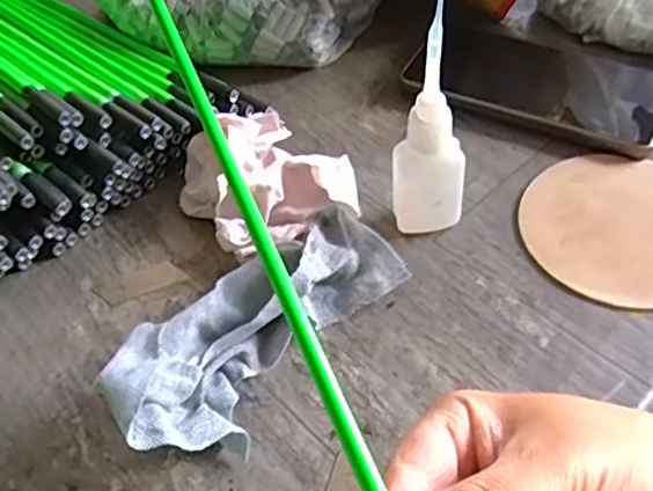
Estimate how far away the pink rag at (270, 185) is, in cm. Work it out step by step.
Endpoints: (179, 197), (358, 197)
Actual size: about 10.2 cm
Apparent size = 358 - 179 = 179 px
Focal length: about 690 px
Distance from the camera = focal length * actual size / apparent size = 690 * 10.2 / 179 = 39.3 cm
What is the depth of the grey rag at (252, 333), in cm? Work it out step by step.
Endpoints: (350, 213), (135, 450)
Actual size: about 14.8 cm
Apparent size = sqrt((350 - 135)^2 + (450 - 213)^2) = 320 px
Distance from the camera = focal length * actual size / apparent size = 690 * 14.8 / 320 = 31.9 cm
